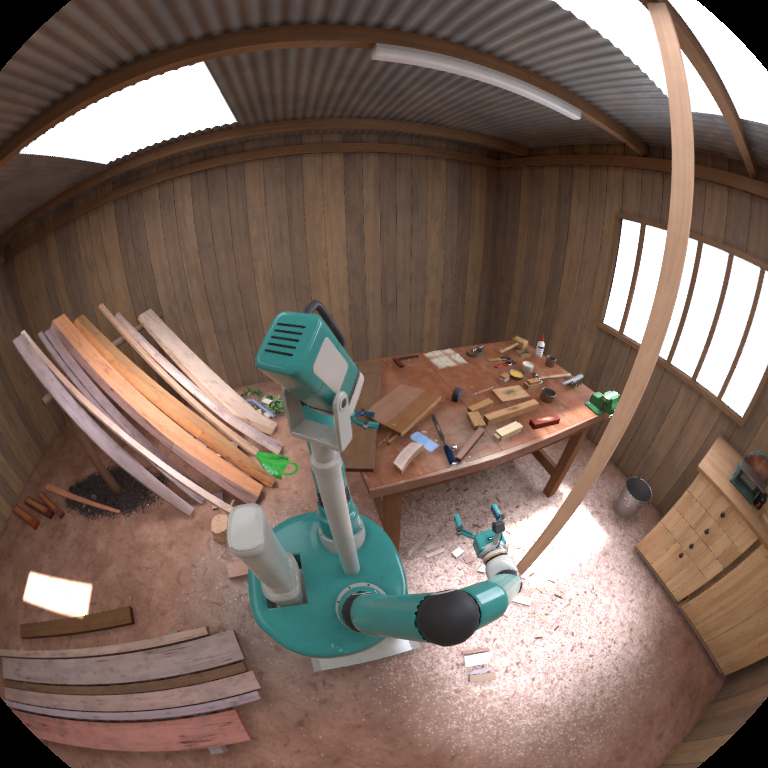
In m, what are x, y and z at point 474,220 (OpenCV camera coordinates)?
(1.082, -1.955, 3.093)

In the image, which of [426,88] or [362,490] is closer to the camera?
[426,88]

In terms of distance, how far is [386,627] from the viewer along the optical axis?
39.2 centimetres

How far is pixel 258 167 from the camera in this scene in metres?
2.182

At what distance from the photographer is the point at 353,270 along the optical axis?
10.024ft

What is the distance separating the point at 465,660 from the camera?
105.0 centimetres

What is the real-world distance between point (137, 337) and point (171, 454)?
1158 mm

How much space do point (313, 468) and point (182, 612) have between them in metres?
1.821

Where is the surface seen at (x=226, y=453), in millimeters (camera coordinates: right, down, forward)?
(-1194, 527, 2008)

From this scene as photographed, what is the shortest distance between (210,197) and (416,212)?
7.127 ft

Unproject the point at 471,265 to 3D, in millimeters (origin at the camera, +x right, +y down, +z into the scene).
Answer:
(1086, -1471, 3403)

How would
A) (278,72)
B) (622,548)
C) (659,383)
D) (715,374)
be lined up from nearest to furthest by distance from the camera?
1. (278,72)
2. (715,374)
3. (622,548)
4. (659,383)

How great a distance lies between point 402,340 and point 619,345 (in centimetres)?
247.5

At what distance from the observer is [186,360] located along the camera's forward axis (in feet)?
7.692

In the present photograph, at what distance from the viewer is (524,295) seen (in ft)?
10.074

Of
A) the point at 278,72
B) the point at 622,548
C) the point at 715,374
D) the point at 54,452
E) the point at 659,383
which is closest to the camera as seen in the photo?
the point at 278,72

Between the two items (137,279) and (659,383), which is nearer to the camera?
(659,383)

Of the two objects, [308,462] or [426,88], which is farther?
[308,462]

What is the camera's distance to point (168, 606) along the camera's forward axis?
1.171 m

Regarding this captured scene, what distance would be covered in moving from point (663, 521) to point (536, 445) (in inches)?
48.18

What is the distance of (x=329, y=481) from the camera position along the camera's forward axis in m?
0.529

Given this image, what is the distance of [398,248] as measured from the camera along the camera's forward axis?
3059 mm

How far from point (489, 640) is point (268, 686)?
48.22 inches
